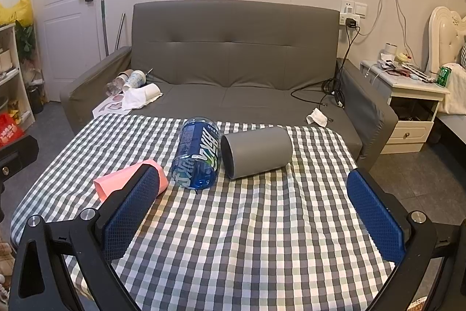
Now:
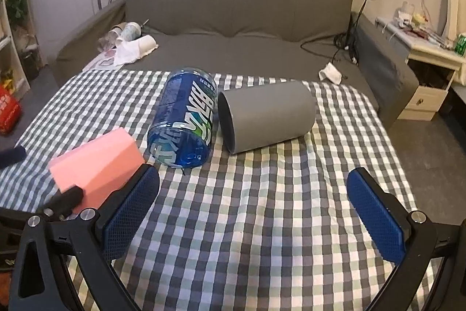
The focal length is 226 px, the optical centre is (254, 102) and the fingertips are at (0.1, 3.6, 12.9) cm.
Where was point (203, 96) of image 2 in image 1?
[211, 138]
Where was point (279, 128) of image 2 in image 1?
[265, 160]
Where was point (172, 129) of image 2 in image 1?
[187, 162]
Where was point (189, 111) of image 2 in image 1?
[202, 147]
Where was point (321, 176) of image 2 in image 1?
[298, 193]
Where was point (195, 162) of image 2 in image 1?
[204, 185]
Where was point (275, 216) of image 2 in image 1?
[263, 221]
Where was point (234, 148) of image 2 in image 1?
[233, 175]
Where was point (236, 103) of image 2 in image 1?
[234, 143]
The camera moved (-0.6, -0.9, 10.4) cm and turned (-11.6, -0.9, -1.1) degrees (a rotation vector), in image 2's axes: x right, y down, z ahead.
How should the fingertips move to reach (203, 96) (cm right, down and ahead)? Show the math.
In image 1: (211, 138)
Lens distortion: too large to triangulate
Estimated depth: about 25.0 cm
Right of the camera = (x - centre x) * depth / focal length = (203 - 254) * 25.0 / 226 = -5.6 cm
Down from the camera = (y - centre y) * depth / focal length = (96 - 102) * 25.0 / 226 = -0.7 cm
Offset = (right, down, depth) - fingertips = (-5.6, -0.7, 25.0) - (0.1, 3.6, 12.9) = (-5.7, -4.3, 12.1) cm
Between the fingers? no
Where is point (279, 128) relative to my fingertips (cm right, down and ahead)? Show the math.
In image 1: (265, 160)
Lens distortion: too large to triangulate
Estimated depth: about 24.5 cm
Right of the camera = (x - centre x) * depth / focal length = (279 - 254) * 24.5 / 226 = 2.7 cm
Down from the camera = (y - centre y) * depth / focal length = (128 - 102) * 24.5 / 226 = 2.8 cm
Offset = (right, down, depth) - fingertips = (2.7, 2.8, 24.5) - (0.1, 3.6, 12.9) = (2.6, -0.8, 11.6) cm
Between the fingers? no
